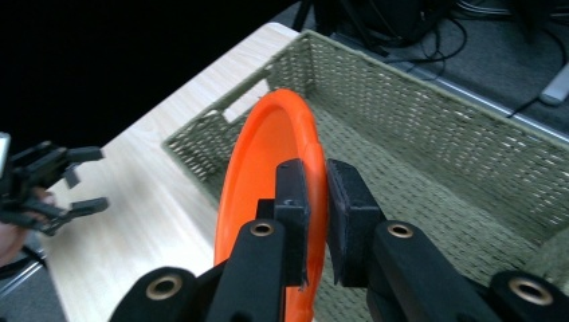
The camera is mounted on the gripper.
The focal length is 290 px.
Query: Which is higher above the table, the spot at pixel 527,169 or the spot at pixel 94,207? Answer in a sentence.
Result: The one that's higher is the spot at pixel 94,207.
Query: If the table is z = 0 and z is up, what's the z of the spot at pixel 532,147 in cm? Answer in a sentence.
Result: The spot at pixel 532,147 is 9 centimetres above the table.
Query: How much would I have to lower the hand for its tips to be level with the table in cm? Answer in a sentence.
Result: The fingertips are 28 centimetres off the table.
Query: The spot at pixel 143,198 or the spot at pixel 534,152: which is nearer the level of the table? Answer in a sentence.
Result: The one that's lower is the spot at pixel 143,198.
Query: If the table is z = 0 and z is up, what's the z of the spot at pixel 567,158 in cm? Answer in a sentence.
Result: Measured up from the table, the spot at pixel 567,158 is at 10 centimetres.
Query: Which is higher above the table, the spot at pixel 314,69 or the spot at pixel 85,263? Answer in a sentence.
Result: The one that's higher is the spot at pixel 314,69.
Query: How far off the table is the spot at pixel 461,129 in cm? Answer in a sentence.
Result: Measured up from the table, the spot at pixel 461,129 is at 7 centimetres.
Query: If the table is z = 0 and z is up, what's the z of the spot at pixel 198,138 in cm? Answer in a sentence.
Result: The spot at pixel 198,138 is 9 centimetres above the table.
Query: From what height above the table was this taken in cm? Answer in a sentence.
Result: The camera is 37 centimetres above the table.
